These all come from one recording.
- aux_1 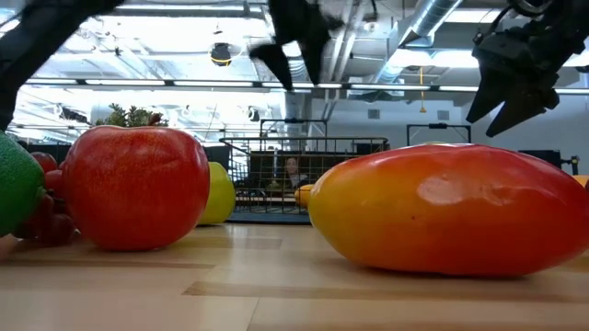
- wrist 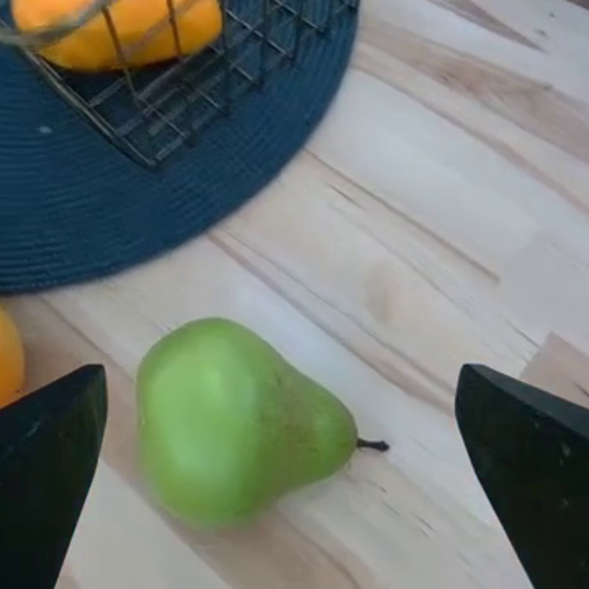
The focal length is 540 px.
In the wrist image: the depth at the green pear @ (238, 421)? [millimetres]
174

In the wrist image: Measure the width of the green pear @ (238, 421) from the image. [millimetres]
67

